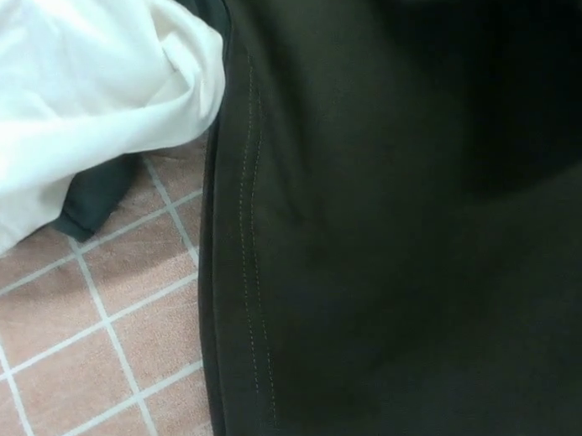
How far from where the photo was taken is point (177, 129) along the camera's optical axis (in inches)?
12.49

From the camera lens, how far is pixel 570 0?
38.4 centimetres

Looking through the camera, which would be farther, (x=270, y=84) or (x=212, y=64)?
(x=270, y=84)

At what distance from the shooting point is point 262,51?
1.321ft

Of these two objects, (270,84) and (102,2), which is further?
(270,84)

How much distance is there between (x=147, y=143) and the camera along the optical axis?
318 mm

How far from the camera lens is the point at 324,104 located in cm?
38.3

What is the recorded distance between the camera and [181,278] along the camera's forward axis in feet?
1.179

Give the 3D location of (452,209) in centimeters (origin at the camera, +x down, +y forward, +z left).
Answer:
(-0.4, 34.7, -7.5)

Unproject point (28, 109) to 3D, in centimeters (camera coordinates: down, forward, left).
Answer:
(-4.4, 33.1, 10.7)

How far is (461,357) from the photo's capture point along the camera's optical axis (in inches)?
12.46

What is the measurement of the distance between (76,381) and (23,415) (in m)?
0.026

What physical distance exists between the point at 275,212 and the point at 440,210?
0.077 m

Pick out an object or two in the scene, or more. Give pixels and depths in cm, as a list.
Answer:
- stitched hem (252,272): 34.3 cm

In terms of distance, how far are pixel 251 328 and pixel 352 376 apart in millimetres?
49

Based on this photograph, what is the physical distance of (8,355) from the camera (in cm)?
35.9

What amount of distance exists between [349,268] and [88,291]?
0.122 meters
